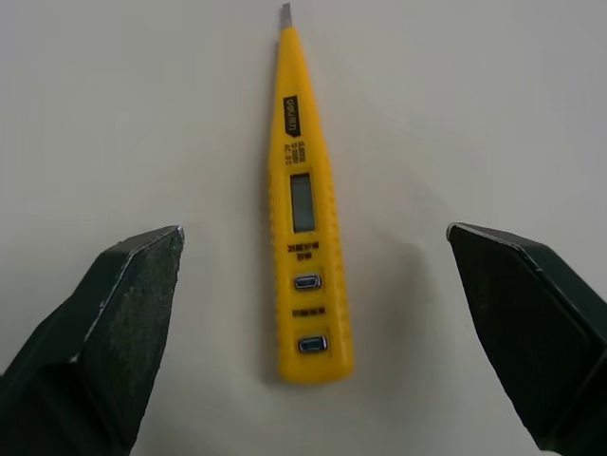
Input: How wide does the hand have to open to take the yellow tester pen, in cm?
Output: About 1.7 centimeters.
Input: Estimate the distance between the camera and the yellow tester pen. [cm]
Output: About 8.9 centimeters.
